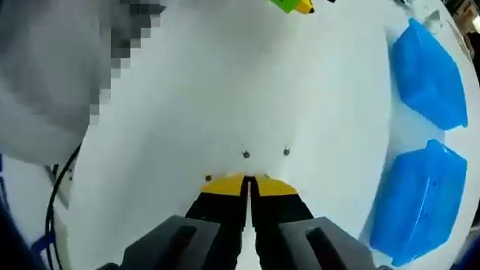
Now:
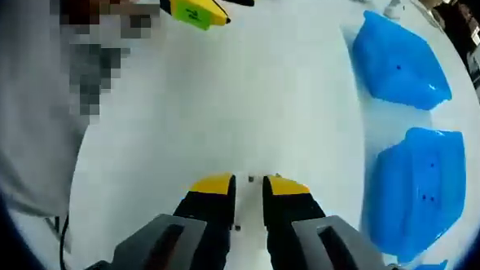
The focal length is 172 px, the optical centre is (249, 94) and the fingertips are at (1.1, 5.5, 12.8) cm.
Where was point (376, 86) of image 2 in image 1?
[407, 92]
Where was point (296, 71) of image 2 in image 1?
[334, 64]
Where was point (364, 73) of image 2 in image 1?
[398, 77]
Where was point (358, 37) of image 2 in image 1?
[398, 40]
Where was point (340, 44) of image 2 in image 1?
[381, 43]
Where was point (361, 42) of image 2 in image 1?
[401, 46]
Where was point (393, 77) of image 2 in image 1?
[422, 89]
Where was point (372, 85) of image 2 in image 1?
[403, 90]
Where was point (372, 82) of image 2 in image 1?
[403, 88]
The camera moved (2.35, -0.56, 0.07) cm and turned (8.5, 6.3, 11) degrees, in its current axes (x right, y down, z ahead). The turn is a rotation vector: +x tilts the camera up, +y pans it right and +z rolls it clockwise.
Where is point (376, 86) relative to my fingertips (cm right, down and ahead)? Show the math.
Same point in image 1: (407, 92)
Lens distortion: too large to triangulate
Estimated depth ≈ 16.2 cm
Right of the camera ≈ 15.1 cm
Down from the camera ≈ -1.0 cm
Offset = (right, down, depth) - fingertips = (15.1, -1.0, 16.2) - (1.1, 5.5, 12.8) = (14.0, -6.5, 3.4) cm
Between the fingers? no
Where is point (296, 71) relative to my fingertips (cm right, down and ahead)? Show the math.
Same point in image 1: (334, 64)
Lens distortion: too large to triangulate
Estimated depth ≈ 18.5 cm
Right of the camera ≈ 5.2 cm
Down from the camera ≈ -2.6 cm
Offset = (right, down, depth) - fingertips = (5.2, -2.6, 18.5) - (1.1, 5.5, 12.8) = (4.1, -8.1, 5.7) cm
Between the fingers? no
